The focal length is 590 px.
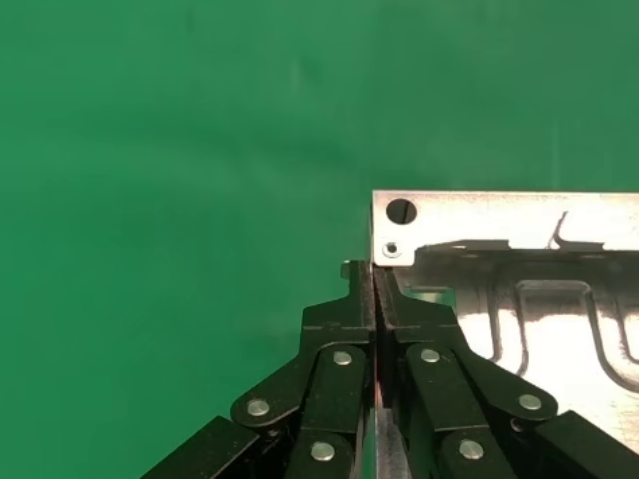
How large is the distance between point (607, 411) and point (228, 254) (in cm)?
14.2

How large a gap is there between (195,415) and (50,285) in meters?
0.074

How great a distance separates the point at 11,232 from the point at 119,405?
7.9 centimetres

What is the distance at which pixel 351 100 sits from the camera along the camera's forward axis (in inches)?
9.43

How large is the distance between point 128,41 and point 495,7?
0.494ft

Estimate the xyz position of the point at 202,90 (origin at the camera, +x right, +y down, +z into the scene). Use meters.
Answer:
(-0.046, -0.059, 0.240)

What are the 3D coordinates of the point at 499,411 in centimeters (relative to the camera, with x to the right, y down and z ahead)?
(3.1, 2.9, 9.7)

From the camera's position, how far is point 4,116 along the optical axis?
0.783 ft

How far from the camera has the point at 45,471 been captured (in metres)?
0.212

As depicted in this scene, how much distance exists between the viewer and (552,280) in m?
0.167

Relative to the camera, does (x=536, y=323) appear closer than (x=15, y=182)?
Yes

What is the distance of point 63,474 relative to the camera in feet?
0.695

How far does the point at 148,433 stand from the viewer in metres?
0.214

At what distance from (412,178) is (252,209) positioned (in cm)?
6.4

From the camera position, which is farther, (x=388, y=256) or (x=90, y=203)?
(x=90, y=203)

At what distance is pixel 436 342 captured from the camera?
0.116 m

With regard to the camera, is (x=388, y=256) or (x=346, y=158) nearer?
(x=388, y=256)

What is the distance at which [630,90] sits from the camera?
0.240 meters

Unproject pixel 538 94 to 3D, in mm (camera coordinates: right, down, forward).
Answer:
(90, -59, 240)

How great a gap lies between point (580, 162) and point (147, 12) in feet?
0.607

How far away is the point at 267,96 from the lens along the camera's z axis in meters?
0.240
